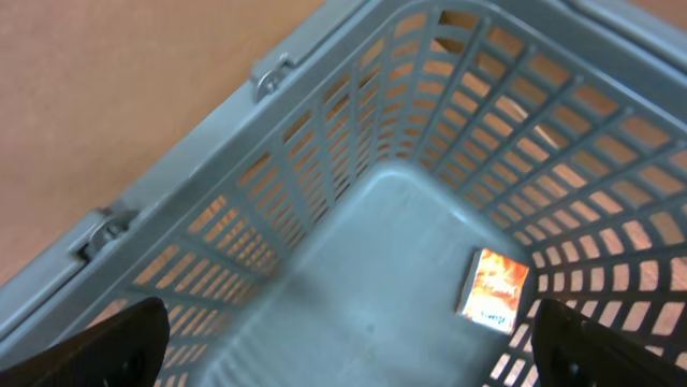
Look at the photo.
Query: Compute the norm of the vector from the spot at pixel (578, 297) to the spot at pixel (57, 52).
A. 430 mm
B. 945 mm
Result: A
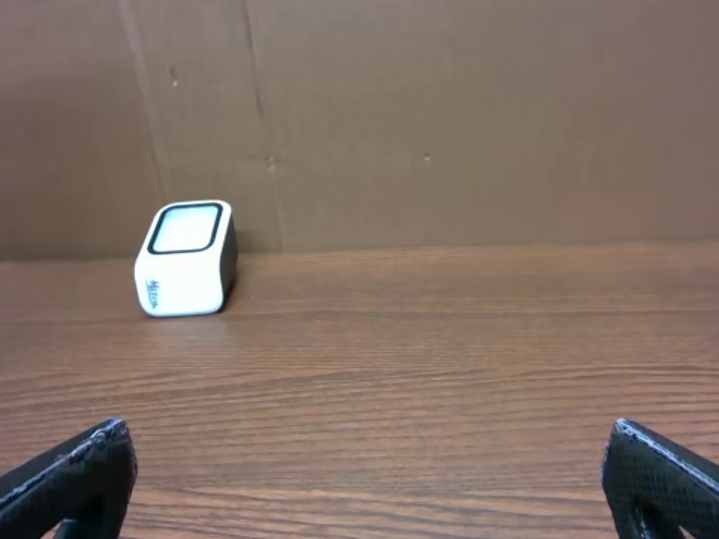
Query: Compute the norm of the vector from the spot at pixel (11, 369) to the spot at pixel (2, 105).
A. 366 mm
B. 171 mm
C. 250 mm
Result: A
